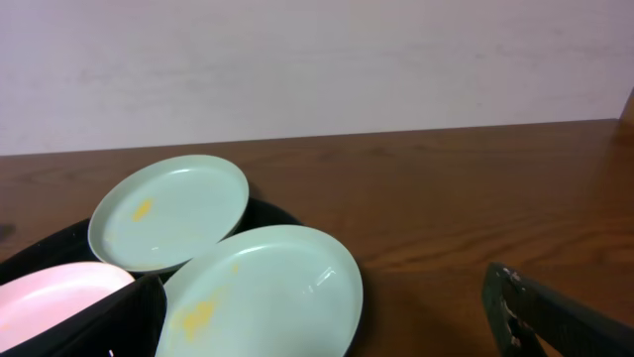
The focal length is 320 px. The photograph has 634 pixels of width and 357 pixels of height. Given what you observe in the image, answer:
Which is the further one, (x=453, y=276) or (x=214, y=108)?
(x=214, y=108)

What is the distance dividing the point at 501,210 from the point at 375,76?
0.301 m

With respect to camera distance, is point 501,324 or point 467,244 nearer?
point 501,324

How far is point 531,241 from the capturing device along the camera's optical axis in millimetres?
336

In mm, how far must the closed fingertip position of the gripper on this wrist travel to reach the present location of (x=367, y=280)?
230

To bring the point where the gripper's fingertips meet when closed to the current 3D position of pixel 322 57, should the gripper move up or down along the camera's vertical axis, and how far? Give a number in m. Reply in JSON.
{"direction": "up", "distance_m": 0.237}

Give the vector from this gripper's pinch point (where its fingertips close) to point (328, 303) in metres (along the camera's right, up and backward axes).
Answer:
(0.012, -0.074, -0.181)

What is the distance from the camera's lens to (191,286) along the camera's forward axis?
0.296 metres

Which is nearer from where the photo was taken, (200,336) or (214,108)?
(200,336)

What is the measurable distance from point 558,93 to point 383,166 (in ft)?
1.192

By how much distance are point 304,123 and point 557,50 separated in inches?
17.56

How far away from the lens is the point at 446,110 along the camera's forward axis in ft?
1.932

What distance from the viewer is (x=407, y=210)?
0.398 meters

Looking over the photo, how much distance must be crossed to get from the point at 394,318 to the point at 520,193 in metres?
0.260

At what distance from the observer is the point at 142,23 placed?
0.511 meters

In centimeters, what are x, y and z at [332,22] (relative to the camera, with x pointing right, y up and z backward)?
(2.9, 24.8, -51.3)

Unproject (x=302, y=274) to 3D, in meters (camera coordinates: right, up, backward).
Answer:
(-0.011, -0.091, -0.302)

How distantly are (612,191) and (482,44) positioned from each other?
11.37 inches

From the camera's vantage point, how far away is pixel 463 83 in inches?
22.21

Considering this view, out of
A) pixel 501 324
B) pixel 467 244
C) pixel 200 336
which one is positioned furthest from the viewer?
pixel 467 244

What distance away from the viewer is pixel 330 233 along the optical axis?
0.373 m

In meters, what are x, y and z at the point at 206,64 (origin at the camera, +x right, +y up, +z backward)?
(-0.183, 0.191, -0.545)

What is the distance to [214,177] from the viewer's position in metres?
0.433

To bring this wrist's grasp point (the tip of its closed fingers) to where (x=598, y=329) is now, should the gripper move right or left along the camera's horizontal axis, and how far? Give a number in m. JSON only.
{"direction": "right", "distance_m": 0.051}

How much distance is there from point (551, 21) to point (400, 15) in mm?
245

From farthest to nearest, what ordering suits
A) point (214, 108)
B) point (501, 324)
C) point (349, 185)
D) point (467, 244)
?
point (214, 108), point (349, 185), point (467, 244), point (501, 324)

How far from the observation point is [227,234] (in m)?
0.340
